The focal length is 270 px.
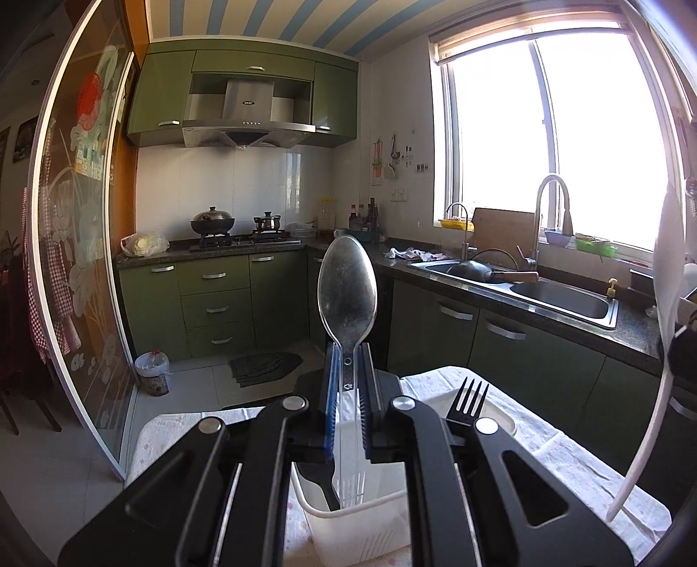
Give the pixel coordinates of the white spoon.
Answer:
[667,279]

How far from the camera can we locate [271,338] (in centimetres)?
182.0

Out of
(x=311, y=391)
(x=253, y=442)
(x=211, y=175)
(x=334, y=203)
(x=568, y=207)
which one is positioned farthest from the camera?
(x=334, y=203)

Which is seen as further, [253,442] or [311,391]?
[311,391]

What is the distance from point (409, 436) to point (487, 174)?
155.4cm

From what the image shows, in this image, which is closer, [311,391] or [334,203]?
[311,391]

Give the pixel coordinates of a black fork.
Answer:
(466, 404)

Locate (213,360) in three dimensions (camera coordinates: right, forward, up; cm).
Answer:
(-92.0, 165.3, -51.9)

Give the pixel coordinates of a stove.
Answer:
(244, 238)

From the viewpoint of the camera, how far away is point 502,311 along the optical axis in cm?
63.3

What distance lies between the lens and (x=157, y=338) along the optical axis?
4.565 ft

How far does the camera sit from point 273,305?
1.769 meters

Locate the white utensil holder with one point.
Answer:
[357, 519]

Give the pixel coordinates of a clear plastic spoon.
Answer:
(347, 290)

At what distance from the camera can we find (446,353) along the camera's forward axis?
2.735ft

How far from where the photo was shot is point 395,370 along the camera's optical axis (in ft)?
3.608

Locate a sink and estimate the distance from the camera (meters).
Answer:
(562, 301), 0.772 meters

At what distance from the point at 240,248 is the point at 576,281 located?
5.847ft

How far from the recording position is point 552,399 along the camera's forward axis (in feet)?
1.608

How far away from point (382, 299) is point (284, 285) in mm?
862

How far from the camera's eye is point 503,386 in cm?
63.4

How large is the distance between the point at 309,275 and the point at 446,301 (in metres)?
1.141

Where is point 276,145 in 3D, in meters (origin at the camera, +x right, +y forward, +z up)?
(-0.581, 1.966, 1.171)
